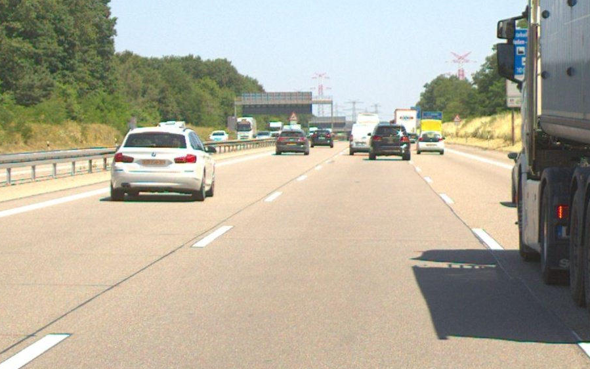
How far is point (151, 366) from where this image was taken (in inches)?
550

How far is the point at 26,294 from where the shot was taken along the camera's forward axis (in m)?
19.7

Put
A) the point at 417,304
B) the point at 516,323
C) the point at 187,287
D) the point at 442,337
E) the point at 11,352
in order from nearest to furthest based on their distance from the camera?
the point at 11,352, the point at 442,337, the point at 516,323, the point at 417,304, the point at 187,287

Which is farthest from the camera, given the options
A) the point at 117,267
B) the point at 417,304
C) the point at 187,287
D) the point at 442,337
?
the point at 117,267

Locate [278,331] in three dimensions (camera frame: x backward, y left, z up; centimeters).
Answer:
(-1642, 12, -107)

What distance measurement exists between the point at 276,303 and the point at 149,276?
3255 mm

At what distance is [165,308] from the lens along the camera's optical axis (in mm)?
18294

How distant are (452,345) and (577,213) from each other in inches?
217

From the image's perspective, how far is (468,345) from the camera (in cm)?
1557

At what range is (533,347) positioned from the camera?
611 inches

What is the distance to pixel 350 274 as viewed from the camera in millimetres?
22470

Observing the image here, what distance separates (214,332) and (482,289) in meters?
5.29

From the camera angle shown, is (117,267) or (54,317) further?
(117,267)

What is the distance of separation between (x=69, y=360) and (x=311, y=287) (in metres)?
6.77

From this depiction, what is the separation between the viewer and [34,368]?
13771 mm

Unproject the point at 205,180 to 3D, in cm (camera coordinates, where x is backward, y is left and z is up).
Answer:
(-4245, 168, 8)

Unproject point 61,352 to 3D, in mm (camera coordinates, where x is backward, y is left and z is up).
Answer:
(-14912, 1541, -1101)

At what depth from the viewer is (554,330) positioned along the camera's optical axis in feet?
54.9

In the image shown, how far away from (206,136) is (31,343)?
27204 millimetres

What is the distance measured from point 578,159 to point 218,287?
4.93m

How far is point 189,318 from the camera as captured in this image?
57.0 ft

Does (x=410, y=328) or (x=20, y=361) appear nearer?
(x=20, y=361)
